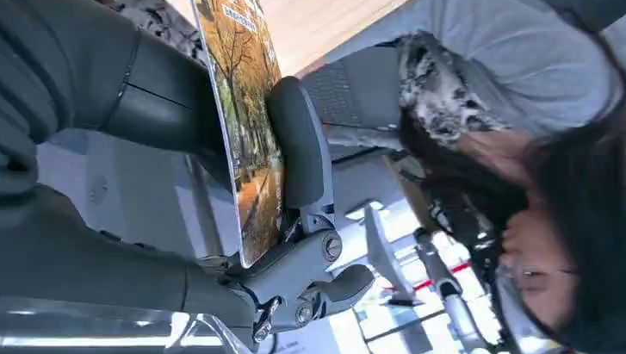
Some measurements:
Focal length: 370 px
The range from the camera to the point at <134, 174> is 1032 mm.
The camera is separated from the point at <416, 58> by 661 mm.
The point at <500, 92> has a depth from the camera of 553 mm.
From the look of it, the point at <418, 142> is 765 mm from the camera.
The distance from the camera to the point at <403, 302> is 2890 mm.
Given the point at <114, 175> and the point at <508, 177>, the farther one from the lens is the point at <114, 175>.
The 3D distance between the point at <114, 175> and the point at <403, 302> comes to 2473 mm.
The point at <418, 142> and the point at <508, 177> are 177 mm apart.
